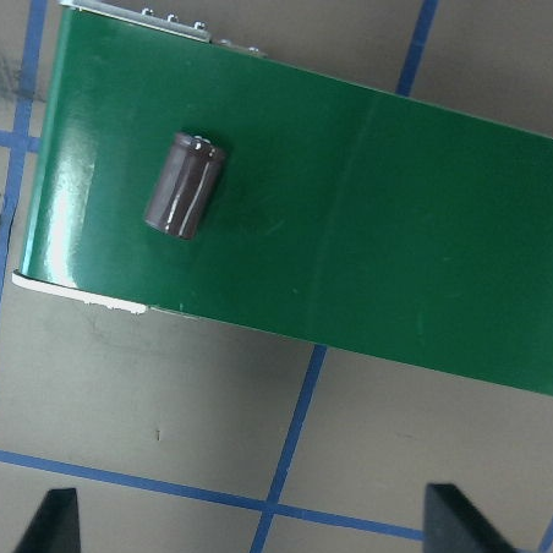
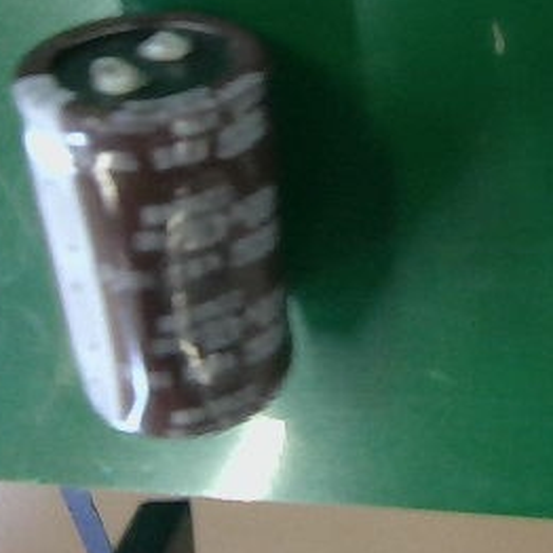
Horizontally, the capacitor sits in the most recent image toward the left.
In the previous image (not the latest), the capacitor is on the left.
